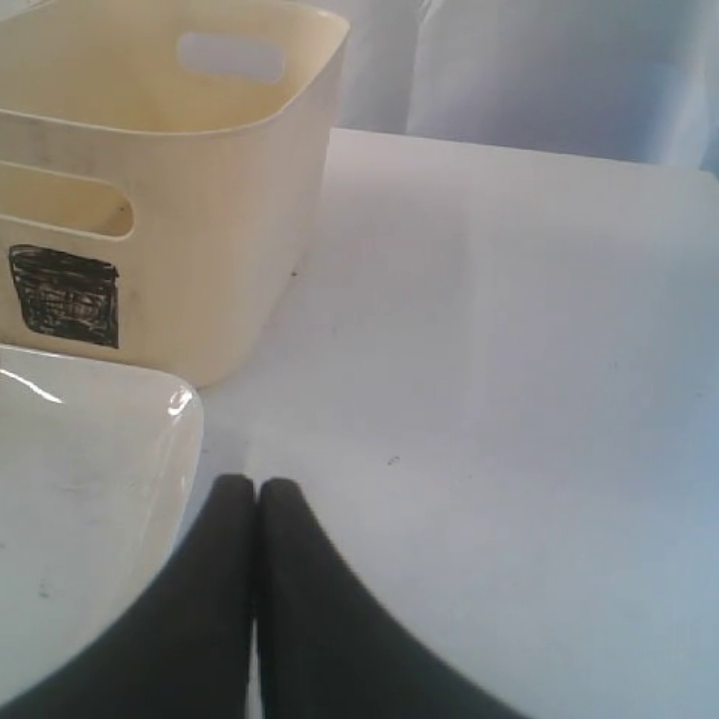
jaw tip to the white plate at (35, 495) distance (inches):
9
TCP to the square bin at (140, 150) along tool axis (inches):
8
the square bin at (140, 150) L/R:
left
